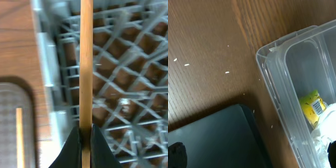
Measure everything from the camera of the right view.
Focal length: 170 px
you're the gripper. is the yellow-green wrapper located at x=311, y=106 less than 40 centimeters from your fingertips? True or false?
true
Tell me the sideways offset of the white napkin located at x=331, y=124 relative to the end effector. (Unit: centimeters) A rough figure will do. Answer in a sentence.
Measured left/right from the fingertips, the white napkin located at x=331, y=124 sits 14 centimeters to the right.
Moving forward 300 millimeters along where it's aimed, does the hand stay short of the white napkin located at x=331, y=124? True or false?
false
